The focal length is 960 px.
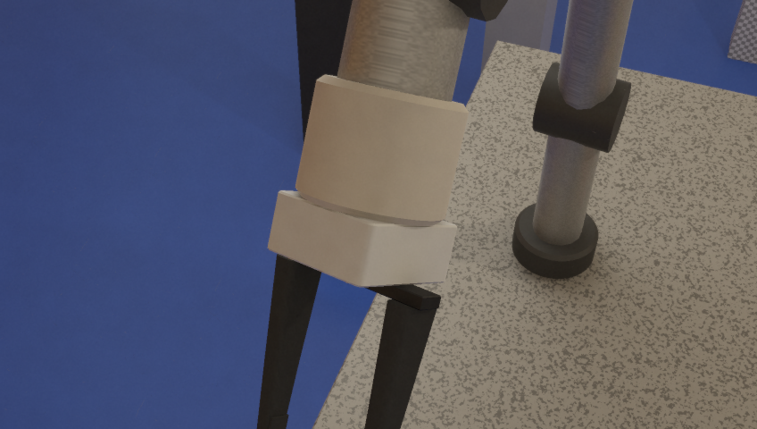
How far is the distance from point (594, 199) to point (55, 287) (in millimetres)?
1328

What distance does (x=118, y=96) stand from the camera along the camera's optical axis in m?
2.459

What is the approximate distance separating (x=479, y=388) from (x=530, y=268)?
0.154 meters

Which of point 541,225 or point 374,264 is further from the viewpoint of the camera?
point 541,225

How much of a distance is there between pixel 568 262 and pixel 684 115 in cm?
32.4

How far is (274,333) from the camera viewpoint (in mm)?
440

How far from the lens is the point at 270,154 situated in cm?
230.9

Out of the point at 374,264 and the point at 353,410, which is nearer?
the point at 374,264

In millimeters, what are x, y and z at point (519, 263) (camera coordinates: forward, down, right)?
(993, 50, 146)

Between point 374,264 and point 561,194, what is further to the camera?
point 561,194

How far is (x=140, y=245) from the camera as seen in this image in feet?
6.881

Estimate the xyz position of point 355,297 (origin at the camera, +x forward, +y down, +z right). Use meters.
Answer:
(2.000, 0.172, -0.047)

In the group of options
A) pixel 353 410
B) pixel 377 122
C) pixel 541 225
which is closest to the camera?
pixel 377 122

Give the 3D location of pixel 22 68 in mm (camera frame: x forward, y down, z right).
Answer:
(2537, -386, -940)

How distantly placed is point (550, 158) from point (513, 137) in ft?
0.777

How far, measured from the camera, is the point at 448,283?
978 millimetres

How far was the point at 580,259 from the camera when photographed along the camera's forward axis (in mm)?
965

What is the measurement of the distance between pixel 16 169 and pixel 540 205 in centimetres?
166.2

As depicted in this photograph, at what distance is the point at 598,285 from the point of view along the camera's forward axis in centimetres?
97.8

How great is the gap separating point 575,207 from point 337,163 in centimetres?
58.6

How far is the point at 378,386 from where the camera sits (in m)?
0.399

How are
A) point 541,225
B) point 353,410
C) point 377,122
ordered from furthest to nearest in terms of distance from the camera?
1. point 541,225
2. point 353,410
3. point 377,122

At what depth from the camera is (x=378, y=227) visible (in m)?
0.379
